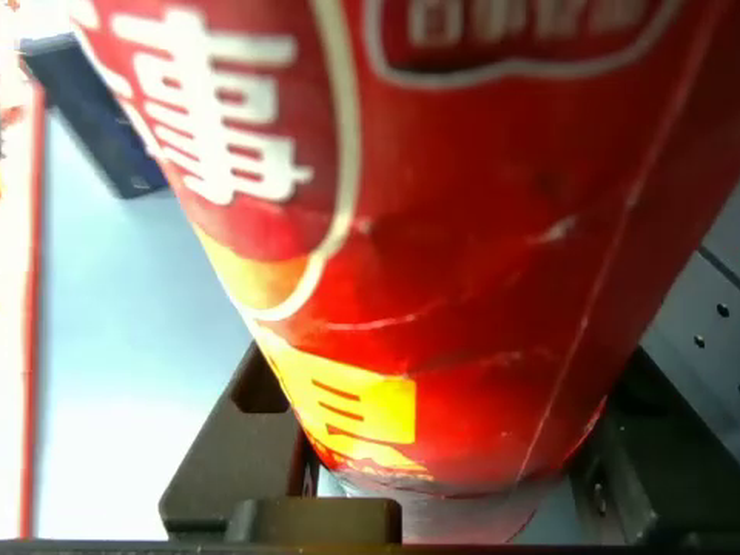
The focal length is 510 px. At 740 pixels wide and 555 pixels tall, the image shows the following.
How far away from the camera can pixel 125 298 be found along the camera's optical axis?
29.5cm

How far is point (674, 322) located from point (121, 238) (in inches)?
12.32

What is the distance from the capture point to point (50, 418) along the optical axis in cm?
25.8

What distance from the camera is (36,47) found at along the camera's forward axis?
0.256 metres

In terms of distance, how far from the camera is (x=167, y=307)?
0.943 ft

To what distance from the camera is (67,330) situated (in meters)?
0.287

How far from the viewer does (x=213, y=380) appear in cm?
26.1

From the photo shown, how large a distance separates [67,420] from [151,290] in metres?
0.078

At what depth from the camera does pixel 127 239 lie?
321 mm

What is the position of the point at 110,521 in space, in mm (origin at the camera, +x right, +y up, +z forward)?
(-114, -108, 227)

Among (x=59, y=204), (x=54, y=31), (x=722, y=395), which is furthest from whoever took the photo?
(x=59, y=204)

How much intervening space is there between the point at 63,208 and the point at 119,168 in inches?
2.32

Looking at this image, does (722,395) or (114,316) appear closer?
(722,395)

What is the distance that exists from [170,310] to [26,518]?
112mm

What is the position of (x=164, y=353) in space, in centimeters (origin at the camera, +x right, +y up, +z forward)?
(-10.8, -4.0, 27.2)

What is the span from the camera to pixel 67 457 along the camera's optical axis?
0.803 ft

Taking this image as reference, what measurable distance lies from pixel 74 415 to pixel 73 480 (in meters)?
0.033

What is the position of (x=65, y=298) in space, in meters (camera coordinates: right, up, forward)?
(-0.176, -0.012, 0.301)

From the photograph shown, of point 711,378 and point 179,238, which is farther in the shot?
point 179,238

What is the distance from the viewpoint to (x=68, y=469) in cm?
24.1

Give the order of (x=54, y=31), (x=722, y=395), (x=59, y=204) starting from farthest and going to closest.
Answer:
(x=59, y=204) → (x=54, y=31) → (x=722, y=395)

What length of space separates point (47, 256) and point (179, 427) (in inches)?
6.11
